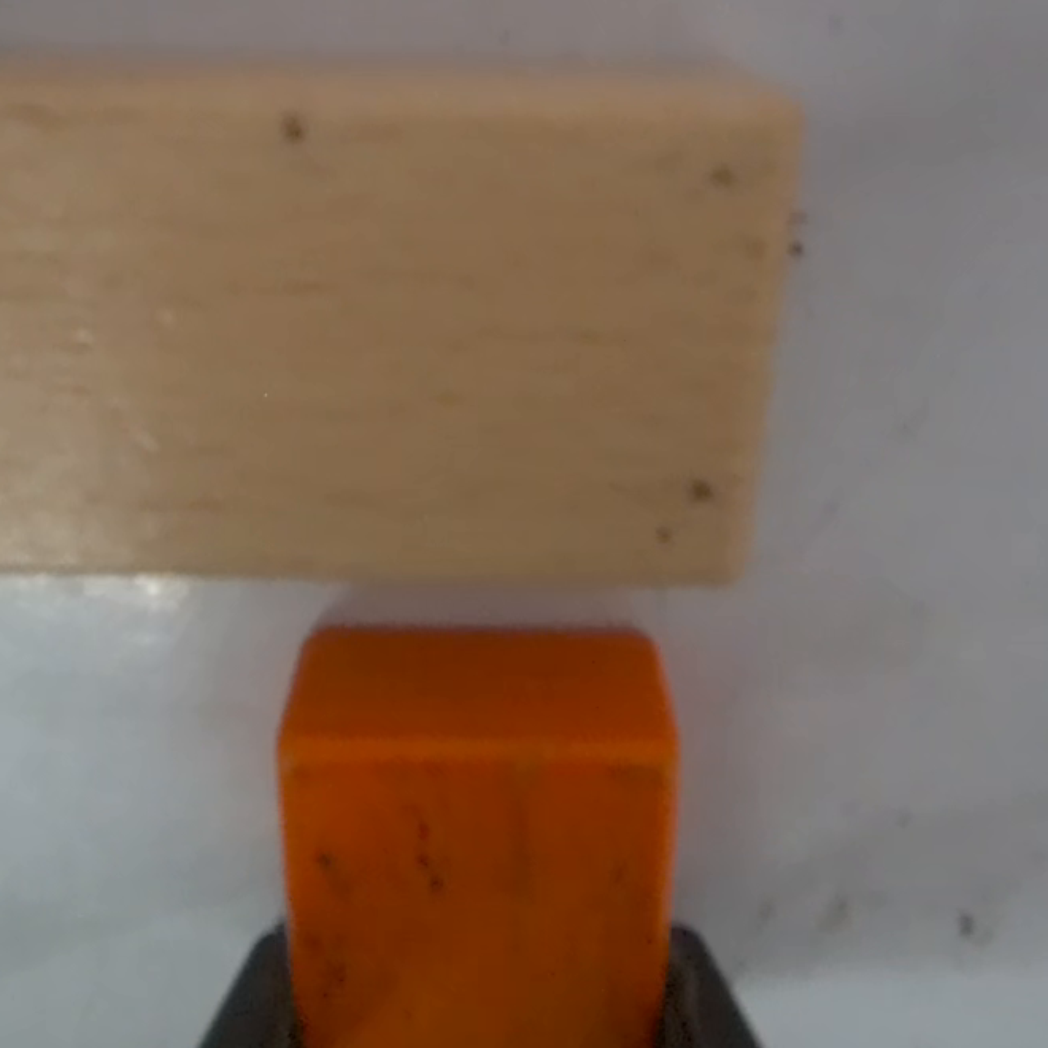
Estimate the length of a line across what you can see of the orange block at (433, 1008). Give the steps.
Real span ≈ 2.6 cm
Endpoints: (299, 1008), (658, 1008)
Span in pixels = 658 - 299 = 359 px
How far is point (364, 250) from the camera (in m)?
0.060
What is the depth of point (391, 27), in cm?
6.9
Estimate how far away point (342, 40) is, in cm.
6.9
